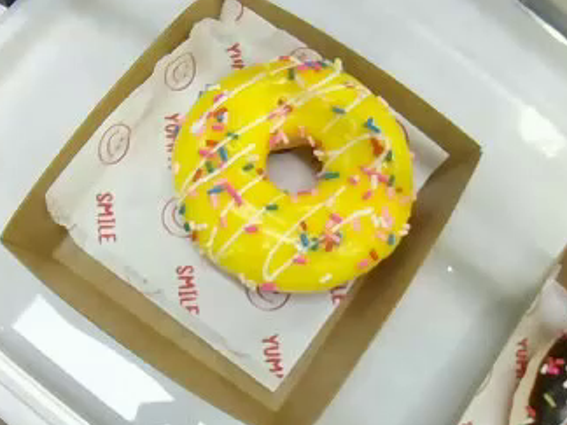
The camera depth at the yellow donut @ (291, 172) is 255 millimetres.
For the spot at pixel (249, 219) versus the spot at pixel (333, 14), the deeper object is the spot at pixel (333, 14).
The distance separating the spot at pixel (338, 373) and the spot at pixel (499, 165) is roughly 129 millimetres.
The distance between the lens and the spot at pixel (338, 373) is 225 millimetres.
The spot at pixel (403, 404) has a depth from the camera of 243 millimetres.
The depth of the spot at pixel (499, 165) is 284 millimetres.
